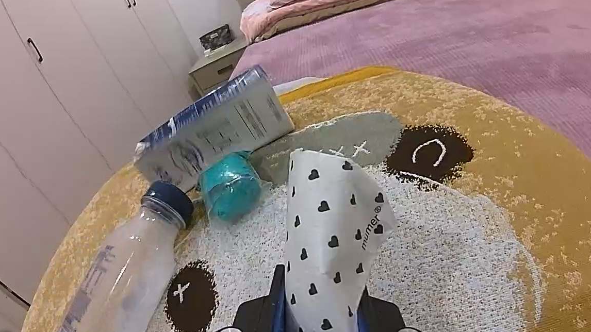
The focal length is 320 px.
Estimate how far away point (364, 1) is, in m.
1.218
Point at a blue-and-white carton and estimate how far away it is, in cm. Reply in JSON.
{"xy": [217, 129], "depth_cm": 23.9}
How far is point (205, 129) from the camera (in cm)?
23.5
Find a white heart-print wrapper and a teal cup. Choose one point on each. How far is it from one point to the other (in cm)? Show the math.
White heart-print wrapper: pixel (328, 258), depth: about 8.9 cm
Teal cup: pixel (230, 191), depth: about 20.9 cm
Difference across the image: about 6.7 cm
Depth difference = 20.9 - 8.9 = 12.0 cm
Distance = sqrt(difference across the image^2 + depth difference^2) = sqrt(6.7^2 + 12.0^2) = 13.7 cm
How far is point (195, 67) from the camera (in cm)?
194.4
